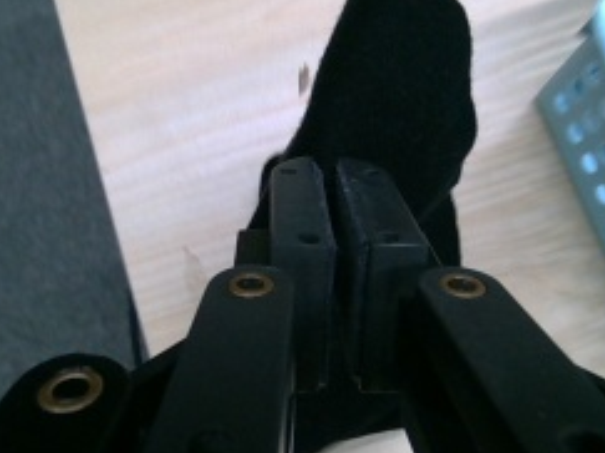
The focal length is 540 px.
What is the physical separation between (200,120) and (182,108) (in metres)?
0.011

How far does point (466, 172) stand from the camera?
0.266 metres

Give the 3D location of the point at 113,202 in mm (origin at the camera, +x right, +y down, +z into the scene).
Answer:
(-94, -12, 265)

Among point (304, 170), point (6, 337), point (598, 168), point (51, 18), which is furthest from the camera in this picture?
point (51, 18)

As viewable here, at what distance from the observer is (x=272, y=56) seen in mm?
278

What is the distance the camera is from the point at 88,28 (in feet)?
0.925

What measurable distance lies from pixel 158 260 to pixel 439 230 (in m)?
0.135

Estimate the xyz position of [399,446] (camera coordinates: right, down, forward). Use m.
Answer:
(0.043, 0.098, 0.246)

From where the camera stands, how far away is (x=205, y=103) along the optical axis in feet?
0.898

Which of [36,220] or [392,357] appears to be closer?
[392,357]

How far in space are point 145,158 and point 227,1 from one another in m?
0.096

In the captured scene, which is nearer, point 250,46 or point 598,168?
point 598,168

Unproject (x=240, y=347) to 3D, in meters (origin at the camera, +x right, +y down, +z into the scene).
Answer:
(-0.008, 0.014, 0.065)

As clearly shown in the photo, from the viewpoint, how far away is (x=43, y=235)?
914mm

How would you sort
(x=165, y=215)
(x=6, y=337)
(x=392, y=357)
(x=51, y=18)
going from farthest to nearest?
(x=51, y=18)
(x=6, y=337)
(x=165, y=215)
(x=392, y=357)

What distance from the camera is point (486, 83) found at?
274mm

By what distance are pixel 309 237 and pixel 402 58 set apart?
93mm

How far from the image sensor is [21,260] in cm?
90.8

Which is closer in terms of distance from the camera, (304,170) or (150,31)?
(304,170)

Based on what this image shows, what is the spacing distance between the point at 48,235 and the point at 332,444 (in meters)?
0.811

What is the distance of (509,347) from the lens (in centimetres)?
6.5

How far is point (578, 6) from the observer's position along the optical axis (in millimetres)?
280

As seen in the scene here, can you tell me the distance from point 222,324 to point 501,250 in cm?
21.7
